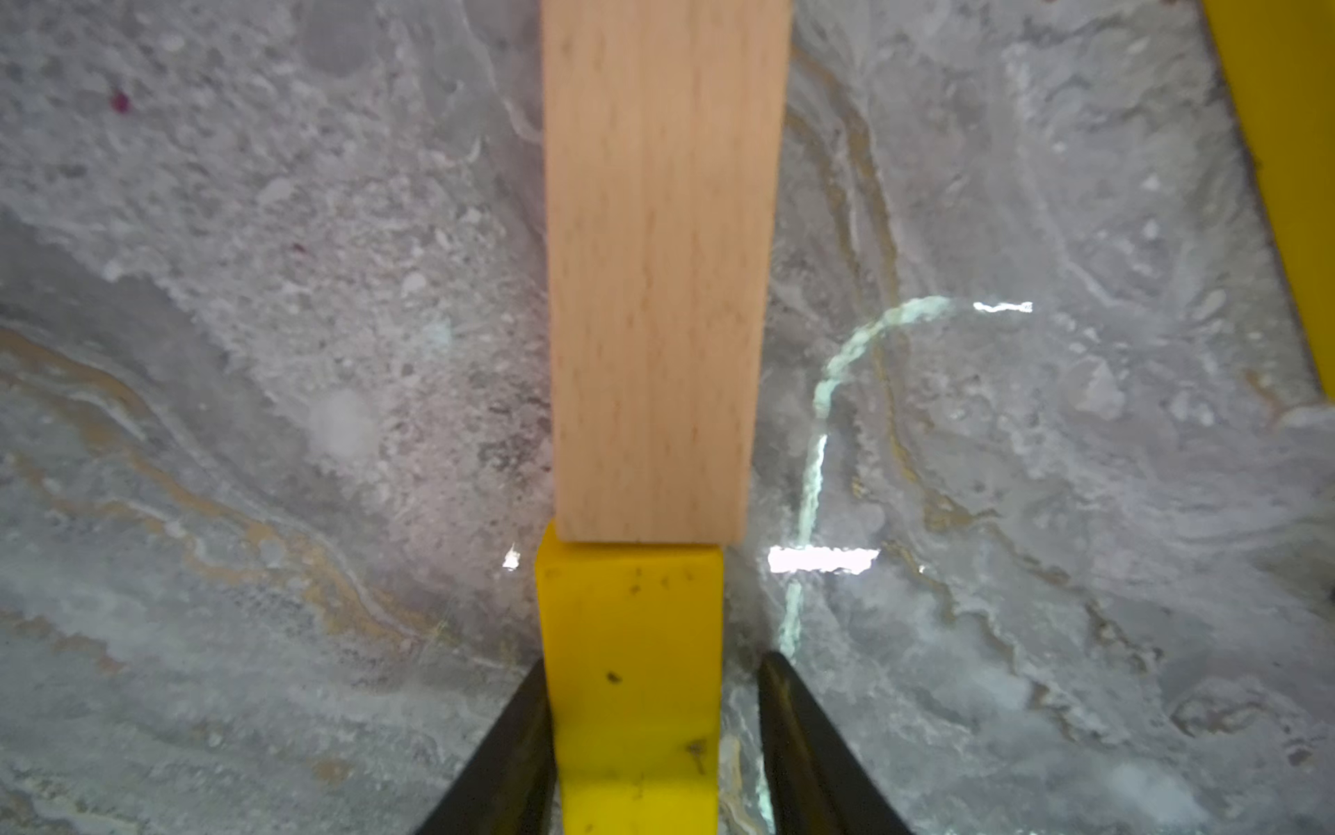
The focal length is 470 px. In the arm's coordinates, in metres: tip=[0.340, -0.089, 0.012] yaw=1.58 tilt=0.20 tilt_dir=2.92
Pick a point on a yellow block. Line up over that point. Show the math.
Yellow block: pixel (628, 601)
Going straight down, the gripper lands at: (662, 674)
Offset right in the image ≈ -0.007 m
Offset up in the image ≈ 0.025 m
Image right, in the arm's axes = (cos(yaw), sin(yaw)) = (cos(1.58), sin(1.58)) = (-0.009, 1.000)
Image up, in the arm's axes = (-sin(yaw), cos(yaw)) = (-1.000, -0.009)
Move = offset right × image right + offset up × image up = -0.007 × (-0.009, 1.000) + 0.025 × (-1.000, -0.009) = (-0.025, -0.007) m
Goal = tip + move = (0.340, -0.089) + (-0.025, -0.007) = (0.315, -0.096) m
Length of the move = √((-0.025)² + (-0.007)²) = 0.026 m
Lined up before moving (within 0.02 m)? 0.026 ≥ 0.02, so no
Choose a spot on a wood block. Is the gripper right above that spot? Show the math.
Wood block: pixel (665, 76)
Going straight down, the gripper lands at: (662, 674)
Offset right in the image ≈ 0.000 m
Offset up in the image ≈ 0.095 m
Image right, in the arm's axes = (cos(yaw), sin(yaw)) = (cos(1.58), sin(1.58)) = (-0.009, 1.000)
Image up, in the arm's axes = (-sin(yaw), cos(yaw)) = (-1.000, -0.009)
Move = offset right × image right + offset up × image up = 0.000 × (-0.009, 1.000) + 0.095 × (-1.000, -0.009) = (-0.095, -0.001) m
Goal = tip + move = (0.340, -0.089) + (-0.095, -0.001) = (0.245, -0.090) m
Length of the move = √((-0.095)² + (-0.001)²) = 0.095 m
Lined up (within 0.02 m)? 0.095 ≥ 0.02, so no
